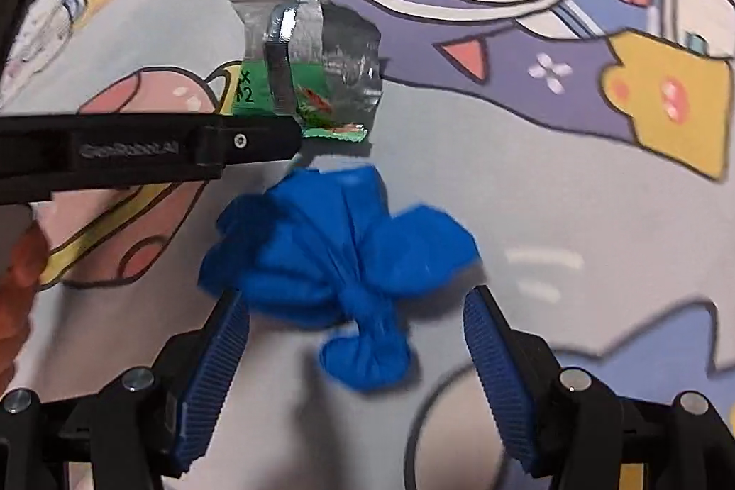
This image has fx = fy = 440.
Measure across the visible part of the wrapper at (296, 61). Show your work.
Physical span: about 5.9 cm
Edge pixels: (241, 64), (378, 59)
Span in pixels = sqrt((378 - 241)^2 + (64 - 59)^2) = 137 px
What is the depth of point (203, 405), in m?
0.080
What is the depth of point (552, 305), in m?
0.141
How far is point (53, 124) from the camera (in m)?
0.084
